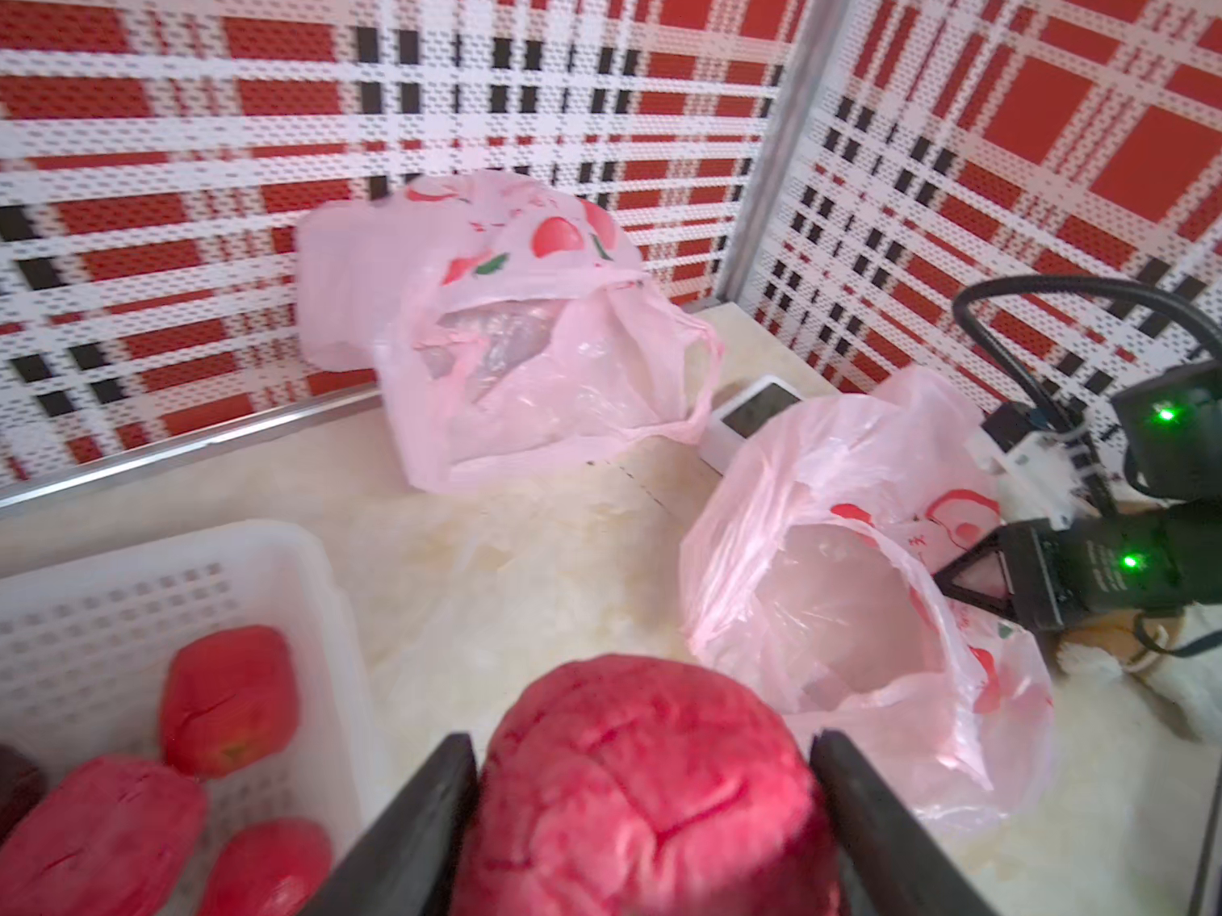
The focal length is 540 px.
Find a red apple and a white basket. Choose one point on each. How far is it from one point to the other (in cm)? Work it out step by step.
Red apple: pixel (638, 826), depth ~ 6.8 cm
White basket: pixel (69, 612), depth ~ 27.3 cm
Offset across the image ~ 28.8 cm
Depth offset = 27.3 - 6.8 = 20.5 cm
Straight-line distance = sqrt(offset across the image**2 + depth offset**2) = sqrt(28.8**2 + 20.5**2) = 35.4 cm
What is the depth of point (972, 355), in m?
0.642
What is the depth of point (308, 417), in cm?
50.8
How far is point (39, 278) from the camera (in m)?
0.358
